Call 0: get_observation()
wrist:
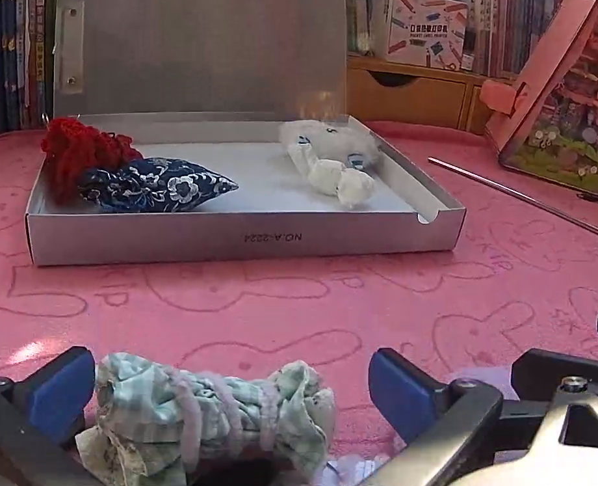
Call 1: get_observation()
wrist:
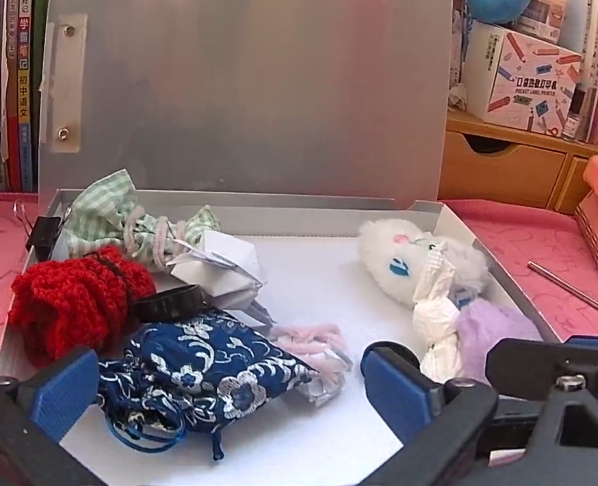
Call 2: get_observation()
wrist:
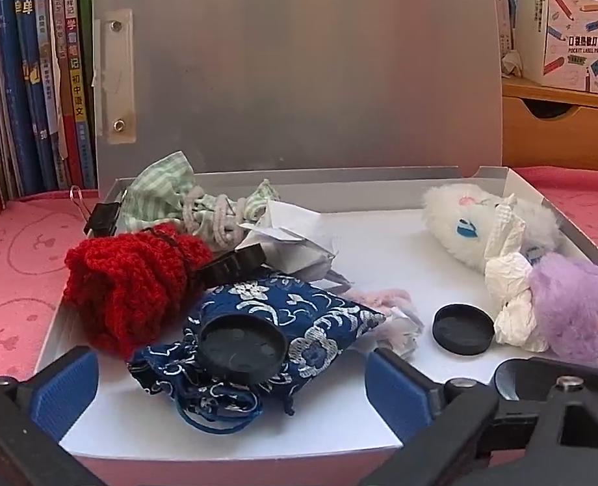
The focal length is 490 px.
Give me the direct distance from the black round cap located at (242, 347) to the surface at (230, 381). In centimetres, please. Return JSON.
{"estimate_cm": 1.7}
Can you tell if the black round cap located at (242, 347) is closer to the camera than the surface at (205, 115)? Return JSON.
{"estimate": true}
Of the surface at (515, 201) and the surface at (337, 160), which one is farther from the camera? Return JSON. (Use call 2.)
{"estimate": "surface at (337, 160)"}
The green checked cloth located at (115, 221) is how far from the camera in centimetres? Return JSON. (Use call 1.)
{"estimate_cm": 26.6}
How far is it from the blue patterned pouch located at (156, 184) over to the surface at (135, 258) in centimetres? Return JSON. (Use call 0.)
{"estimate_cm": 6.0}
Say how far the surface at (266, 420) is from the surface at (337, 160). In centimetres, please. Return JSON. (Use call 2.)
{"estimate_cm": 21.7}
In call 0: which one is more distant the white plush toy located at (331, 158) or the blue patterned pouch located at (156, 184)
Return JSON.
{"estimate": "white plush toy"}
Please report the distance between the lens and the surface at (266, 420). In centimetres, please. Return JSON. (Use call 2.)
{"estimate_cm": 18.9}
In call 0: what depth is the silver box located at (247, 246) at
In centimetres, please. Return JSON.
{"estimate_cm": 29.7}
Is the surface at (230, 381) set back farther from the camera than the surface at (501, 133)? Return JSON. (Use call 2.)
{"estimate": false}
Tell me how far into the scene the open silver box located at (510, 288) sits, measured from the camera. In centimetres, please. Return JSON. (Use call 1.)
{"estimate_cm": 30.4}
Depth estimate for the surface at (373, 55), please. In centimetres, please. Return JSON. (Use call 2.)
{"estimate_cm": 34.3}
